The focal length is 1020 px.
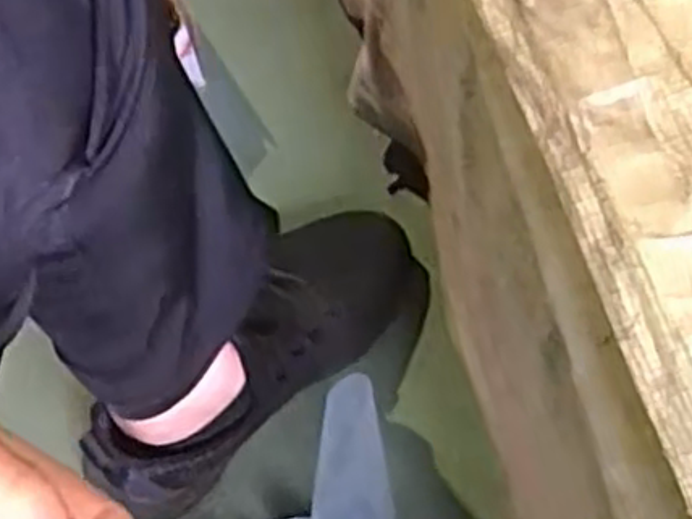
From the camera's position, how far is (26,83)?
32.1 centimetres

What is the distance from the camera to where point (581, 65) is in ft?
1.272

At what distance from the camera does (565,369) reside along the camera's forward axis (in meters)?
0.405

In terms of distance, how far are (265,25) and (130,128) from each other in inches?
18.98

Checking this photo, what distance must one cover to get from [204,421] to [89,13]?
0.295 metres

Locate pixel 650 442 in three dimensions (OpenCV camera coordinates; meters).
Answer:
(0.109, 0.066, 0.363)

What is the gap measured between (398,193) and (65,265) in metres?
0.353

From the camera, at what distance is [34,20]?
31.5 cm

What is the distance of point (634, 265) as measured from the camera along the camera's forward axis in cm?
36.4

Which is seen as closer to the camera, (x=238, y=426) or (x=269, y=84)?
(x=238, y=426)

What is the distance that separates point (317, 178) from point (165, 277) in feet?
1.094

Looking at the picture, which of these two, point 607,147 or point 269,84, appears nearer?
point 607,147

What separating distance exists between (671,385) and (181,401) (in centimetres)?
28.4

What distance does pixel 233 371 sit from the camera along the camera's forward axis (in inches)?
22.08

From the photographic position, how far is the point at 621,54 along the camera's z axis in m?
0.389

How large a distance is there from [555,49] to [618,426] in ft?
0.475

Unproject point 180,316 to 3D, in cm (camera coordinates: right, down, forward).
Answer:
(-7.8, 2.7, 49.0)

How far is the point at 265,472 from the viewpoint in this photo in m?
0.652

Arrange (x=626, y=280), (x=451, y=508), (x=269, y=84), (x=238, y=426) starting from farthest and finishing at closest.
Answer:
(x=269, y=84) → (x=451, y=508) → (x=238, y=426) → (x=626, y=280)

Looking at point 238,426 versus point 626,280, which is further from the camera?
point 238,426

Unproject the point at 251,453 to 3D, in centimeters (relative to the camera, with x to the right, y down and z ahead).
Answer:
(-6.0, 12.2, 65.2)

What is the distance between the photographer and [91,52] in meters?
0.333

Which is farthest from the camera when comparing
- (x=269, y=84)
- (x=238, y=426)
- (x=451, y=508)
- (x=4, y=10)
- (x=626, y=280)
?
(x=269, y=84)
